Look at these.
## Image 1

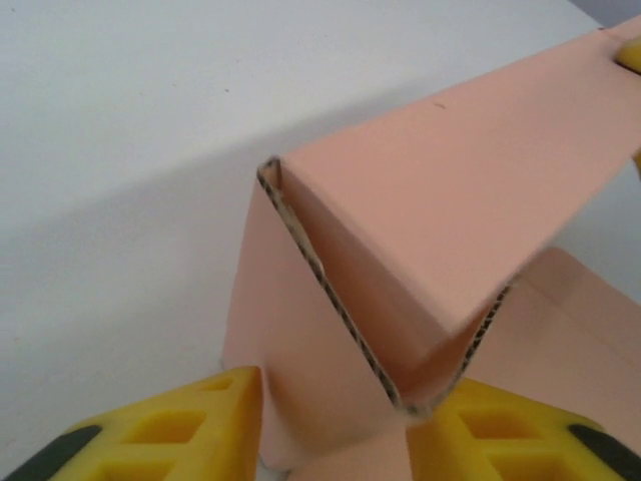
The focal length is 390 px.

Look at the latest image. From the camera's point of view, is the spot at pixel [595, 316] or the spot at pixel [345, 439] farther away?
spot at pixel [595, 316]
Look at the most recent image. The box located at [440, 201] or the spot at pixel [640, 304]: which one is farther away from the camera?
spot at pixel [640, 304]
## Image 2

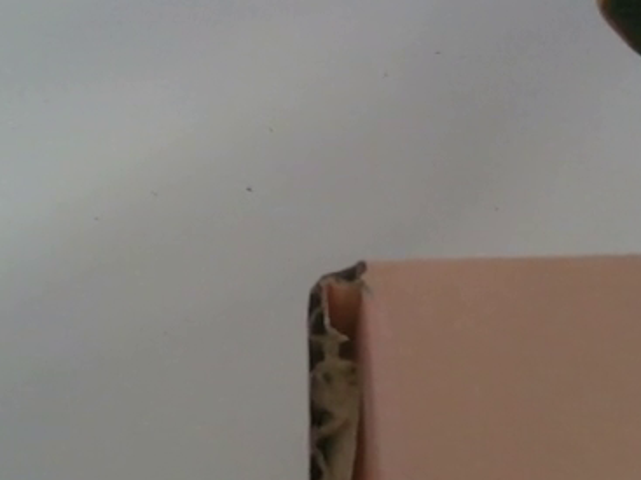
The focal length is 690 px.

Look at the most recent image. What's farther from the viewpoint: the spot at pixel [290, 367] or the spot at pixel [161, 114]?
spot at pixel [161, 114]
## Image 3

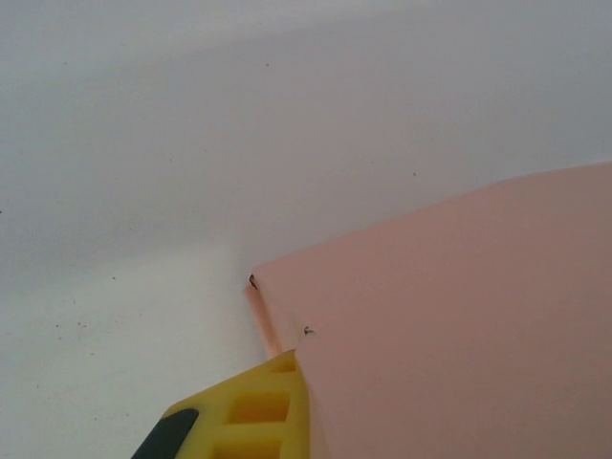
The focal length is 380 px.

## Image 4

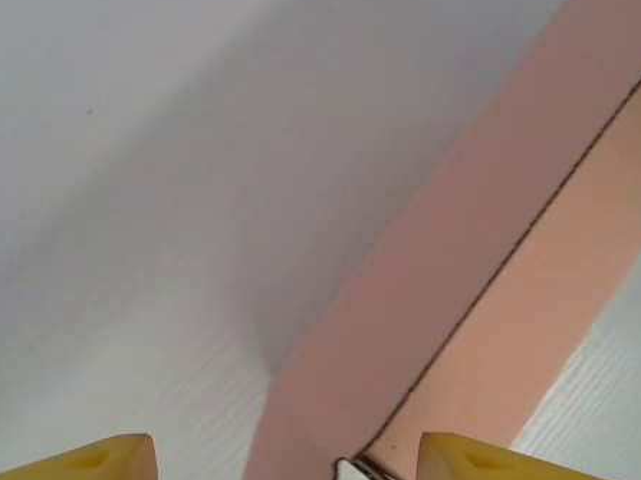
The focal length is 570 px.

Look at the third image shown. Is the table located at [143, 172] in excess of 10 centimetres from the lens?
yes
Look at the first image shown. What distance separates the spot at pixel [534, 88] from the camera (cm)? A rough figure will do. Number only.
9
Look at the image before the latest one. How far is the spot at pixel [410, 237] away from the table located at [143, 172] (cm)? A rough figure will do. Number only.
16
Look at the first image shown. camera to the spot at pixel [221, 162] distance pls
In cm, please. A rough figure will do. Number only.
19
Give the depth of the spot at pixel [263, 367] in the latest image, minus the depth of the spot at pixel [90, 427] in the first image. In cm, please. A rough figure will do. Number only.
16
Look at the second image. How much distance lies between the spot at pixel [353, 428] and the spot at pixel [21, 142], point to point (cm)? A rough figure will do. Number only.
19
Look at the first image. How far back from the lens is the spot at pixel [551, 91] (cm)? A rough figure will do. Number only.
9
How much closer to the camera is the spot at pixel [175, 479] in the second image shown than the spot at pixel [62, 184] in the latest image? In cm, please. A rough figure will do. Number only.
7
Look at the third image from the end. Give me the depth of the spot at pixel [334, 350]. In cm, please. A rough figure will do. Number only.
7
